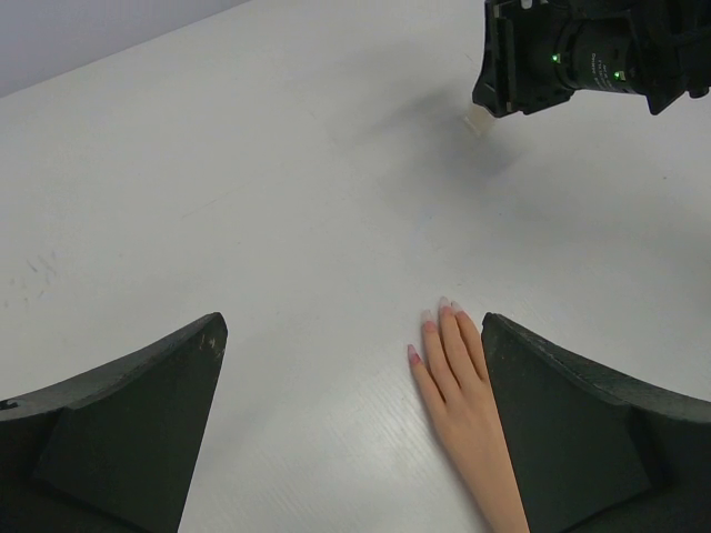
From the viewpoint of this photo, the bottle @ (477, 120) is 517 mm away.
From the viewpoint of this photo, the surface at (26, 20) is 448 mm away.
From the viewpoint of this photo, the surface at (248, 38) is 551 mm away.
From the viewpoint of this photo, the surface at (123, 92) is 499 mm away.
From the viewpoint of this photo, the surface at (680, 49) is 259 mm away.
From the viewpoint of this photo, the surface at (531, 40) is 352 mm away.
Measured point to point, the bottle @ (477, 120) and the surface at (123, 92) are 414 mm apart.
